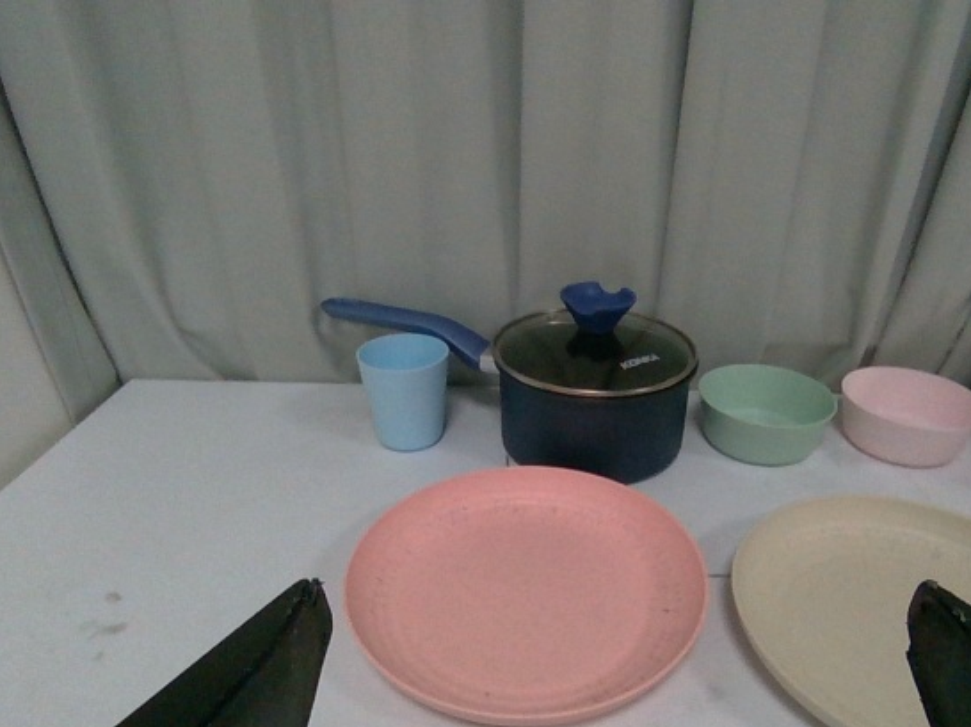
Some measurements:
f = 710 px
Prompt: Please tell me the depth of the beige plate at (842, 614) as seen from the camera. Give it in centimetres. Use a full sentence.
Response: The picture puts the beige plate at (842, 614) at a depth of 44.4 centimetres.

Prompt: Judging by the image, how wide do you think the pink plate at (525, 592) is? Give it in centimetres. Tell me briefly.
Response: Width-wise, the pink plate at (525, 592) comes in at 22.0 centimetres.

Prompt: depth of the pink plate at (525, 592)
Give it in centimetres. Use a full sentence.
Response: Looking through the camera, the pink plate at (525, 592) is about 46.9 centimetres away.

